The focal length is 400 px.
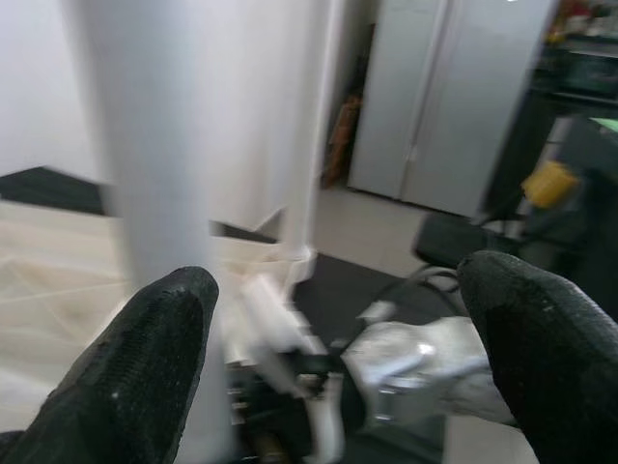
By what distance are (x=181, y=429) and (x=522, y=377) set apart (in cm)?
6.7

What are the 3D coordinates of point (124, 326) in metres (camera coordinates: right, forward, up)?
(-0.033, 0.068, -0.017)

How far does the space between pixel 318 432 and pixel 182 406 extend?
159 mm

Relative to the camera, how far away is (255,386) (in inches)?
8.73

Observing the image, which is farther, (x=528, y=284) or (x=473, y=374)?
(x=473, y=374)

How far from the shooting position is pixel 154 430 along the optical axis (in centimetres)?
6.4

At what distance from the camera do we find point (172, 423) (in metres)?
0.07

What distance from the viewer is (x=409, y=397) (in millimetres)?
245

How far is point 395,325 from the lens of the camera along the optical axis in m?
0.26

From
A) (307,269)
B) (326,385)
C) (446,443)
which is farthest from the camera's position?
(307,269)

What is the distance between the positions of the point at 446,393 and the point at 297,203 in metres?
0.27

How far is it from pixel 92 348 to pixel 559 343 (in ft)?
0.26

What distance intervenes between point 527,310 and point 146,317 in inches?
2.74

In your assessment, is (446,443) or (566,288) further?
(446,443)

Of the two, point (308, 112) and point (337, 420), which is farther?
point (308, 112)

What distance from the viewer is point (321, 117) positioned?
41.4 centimetres

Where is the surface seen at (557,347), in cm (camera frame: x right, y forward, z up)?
(4.1, 6.5, -1.9)

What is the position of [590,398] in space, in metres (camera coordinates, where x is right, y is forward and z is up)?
(0.042, 0.059, -0.025)

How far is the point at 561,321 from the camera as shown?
2.60 inches

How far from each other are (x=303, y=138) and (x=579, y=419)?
38.8cm

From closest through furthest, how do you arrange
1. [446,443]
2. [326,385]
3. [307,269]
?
[326,385] → [446,443] → [307,269]

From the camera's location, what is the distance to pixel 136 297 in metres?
0.08

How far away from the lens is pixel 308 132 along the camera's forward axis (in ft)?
1.38
